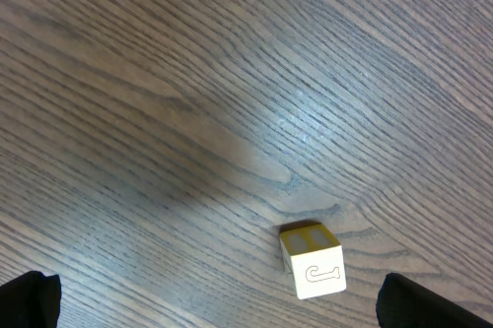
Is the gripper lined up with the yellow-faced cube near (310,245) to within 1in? No.
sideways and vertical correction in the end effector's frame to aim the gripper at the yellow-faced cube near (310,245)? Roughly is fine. 0.06m to the right, then 0.05m down.
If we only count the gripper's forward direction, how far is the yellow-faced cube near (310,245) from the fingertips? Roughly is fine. Approximately 0.08m.
